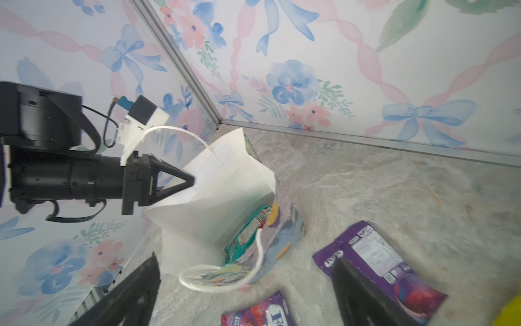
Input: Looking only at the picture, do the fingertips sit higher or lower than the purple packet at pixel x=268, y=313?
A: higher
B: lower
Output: A
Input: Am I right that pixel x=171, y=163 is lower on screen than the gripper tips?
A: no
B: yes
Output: A
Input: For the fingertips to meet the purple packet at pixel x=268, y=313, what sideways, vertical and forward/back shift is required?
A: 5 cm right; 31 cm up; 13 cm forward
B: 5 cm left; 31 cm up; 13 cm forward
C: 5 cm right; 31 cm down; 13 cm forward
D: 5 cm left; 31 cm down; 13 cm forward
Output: C
